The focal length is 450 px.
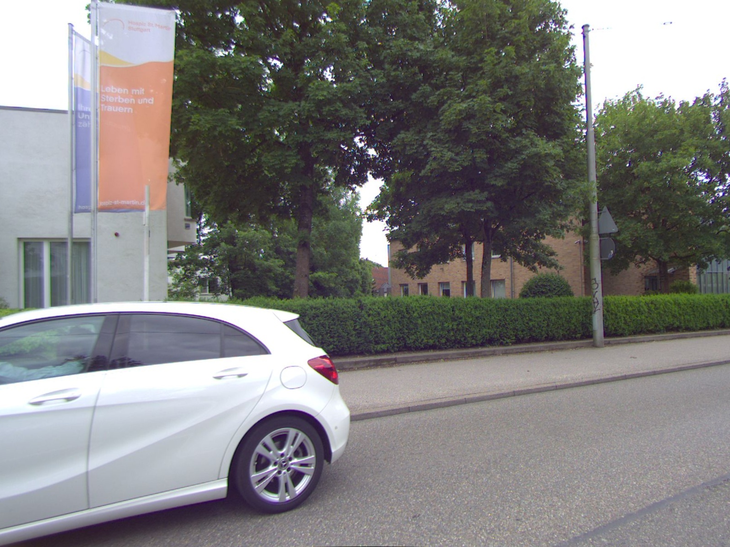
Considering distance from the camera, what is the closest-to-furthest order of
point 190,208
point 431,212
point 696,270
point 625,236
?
1. point 431,212
2. point 625,236
3. point 696,270
4. point 190,208

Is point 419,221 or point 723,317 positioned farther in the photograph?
point 723,317

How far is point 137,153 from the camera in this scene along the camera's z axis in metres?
8.77

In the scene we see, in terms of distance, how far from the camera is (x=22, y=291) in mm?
15547

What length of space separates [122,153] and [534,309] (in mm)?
10447

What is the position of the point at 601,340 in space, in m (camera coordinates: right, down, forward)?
(6.98, 1.90, 13.12)

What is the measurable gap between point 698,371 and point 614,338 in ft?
14.7

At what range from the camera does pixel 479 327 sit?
37.0 ft

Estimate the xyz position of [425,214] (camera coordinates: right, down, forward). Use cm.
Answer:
(166, -155, 1233)

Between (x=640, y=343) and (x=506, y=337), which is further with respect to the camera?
(x=640, y=343)

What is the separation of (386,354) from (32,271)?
44.2ft

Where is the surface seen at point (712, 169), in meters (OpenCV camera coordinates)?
(16.49, -4.74, 21.06)

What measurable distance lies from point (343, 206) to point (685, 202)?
23.9 m

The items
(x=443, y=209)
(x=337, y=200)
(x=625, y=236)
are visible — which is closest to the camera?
(x=443, y=209)

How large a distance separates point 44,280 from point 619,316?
1907cm

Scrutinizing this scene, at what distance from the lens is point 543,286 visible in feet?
73.7

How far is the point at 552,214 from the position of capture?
485 inches

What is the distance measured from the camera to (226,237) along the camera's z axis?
29.9 meters

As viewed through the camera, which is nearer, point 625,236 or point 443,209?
point 443,209

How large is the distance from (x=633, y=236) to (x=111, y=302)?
21529mm

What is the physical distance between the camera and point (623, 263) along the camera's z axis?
958 inches

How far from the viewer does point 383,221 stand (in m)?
19.8

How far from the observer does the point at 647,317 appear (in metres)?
15.0
